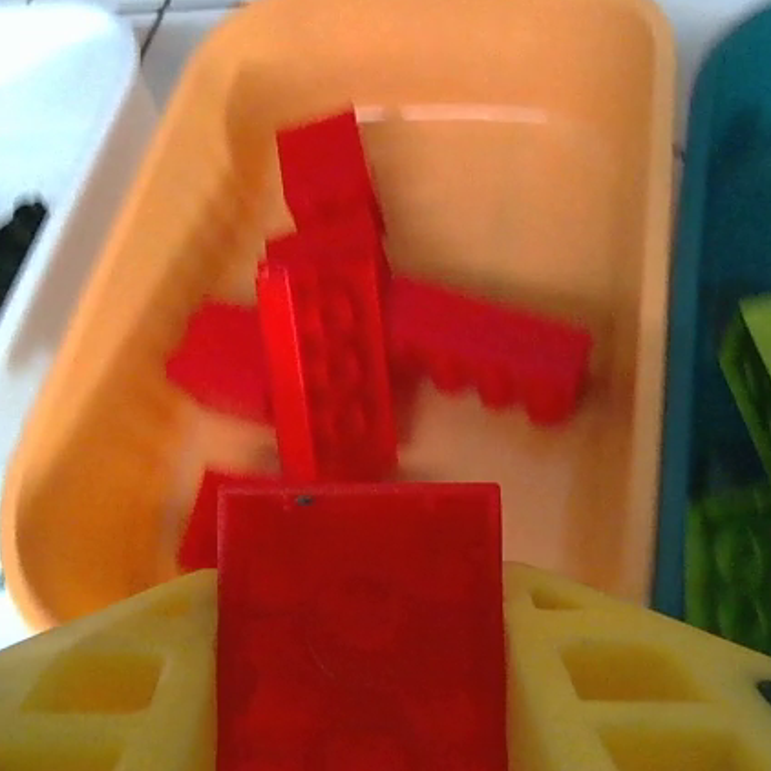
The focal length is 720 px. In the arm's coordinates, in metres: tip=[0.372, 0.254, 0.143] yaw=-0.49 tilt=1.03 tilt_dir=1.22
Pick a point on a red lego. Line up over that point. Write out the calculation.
Red lego: pixel (360, 572)
Going straight down, the gripper lands at: (357, 608)
Gap right in the image ~ 0.007 m
Gap up in the image ~ -0.002 m
Image right, in the arm's axes = (cos(yaw), sin(yaw)) = (cos(-0.49), sin(-0.49)) = (0.882, -0.471)
Image up, in the arm's axes = (-sin(yaw), cos(yaw)) = (0.471, 0.882)
Move = gap right * image right + gap up * image up = 0.007 * (0.882, -0.471) + (-0.002) * (0.471, 0.882) = (0.005, -0.005) m
New position = tip + move = (0.372, 0.254) + (0.005, -0.005) = (0.377, 0.249) m
Length of the move = sqrt(0.005**2 + (-0.005)**2) = 0.007 m
Lined up before the move (within 0.02 m)? 0.007 < 0.02, so yes
